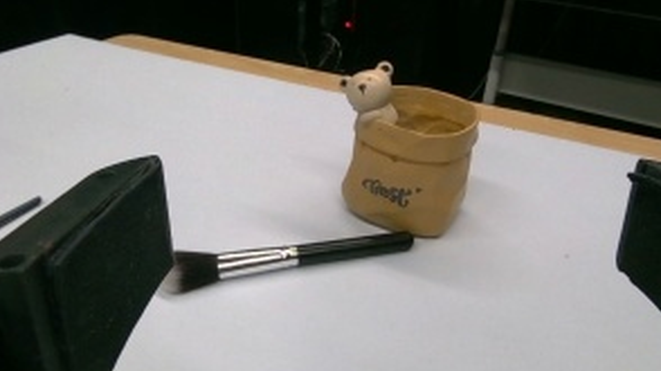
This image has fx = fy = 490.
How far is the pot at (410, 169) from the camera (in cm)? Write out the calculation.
Actual span ≈ 7.2 cm
Opposite edges: (355, 138), (469, 164)
Span in the image = sqrt((469 - 355)^2 + (164 - 138)^2) = 117 px
Distance from the camera = focal length * actual span / span in the image = 490 * 7.2 / 117 = 30.2 cm
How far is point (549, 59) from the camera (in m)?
1.693
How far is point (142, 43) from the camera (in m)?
0.726
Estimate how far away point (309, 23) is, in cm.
196.7
